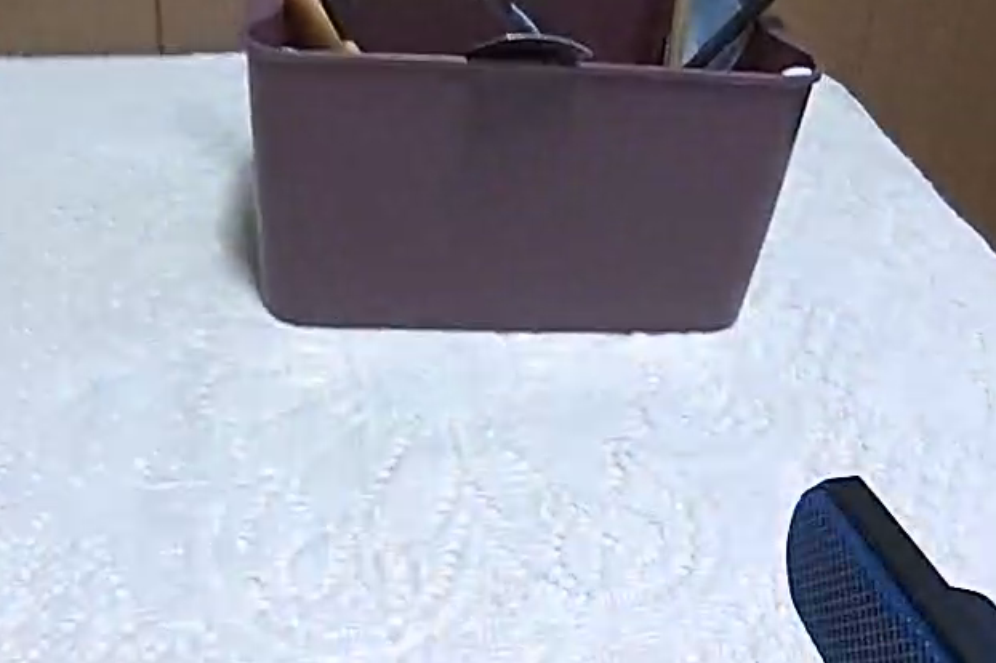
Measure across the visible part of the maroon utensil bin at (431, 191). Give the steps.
Physical size ≈ 17.7 cm
Edge pixels: (253, 143), (789, 155)
Size in pixels = √((789 − 253)² + (155 − 143)²) = 536 px
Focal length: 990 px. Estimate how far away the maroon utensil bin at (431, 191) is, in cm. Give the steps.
Distance = focal length × physical size / size in pixels = 990 × 17.7 / 536 = 32.7 cm
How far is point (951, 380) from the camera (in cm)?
32.2
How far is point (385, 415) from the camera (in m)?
0.31
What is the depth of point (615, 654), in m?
0.23
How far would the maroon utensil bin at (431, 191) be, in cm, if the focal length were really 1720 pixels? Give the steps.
Distance = focal length × physical size / size in pixels = 1720 × 17.7 / 536 = 56.8 cm
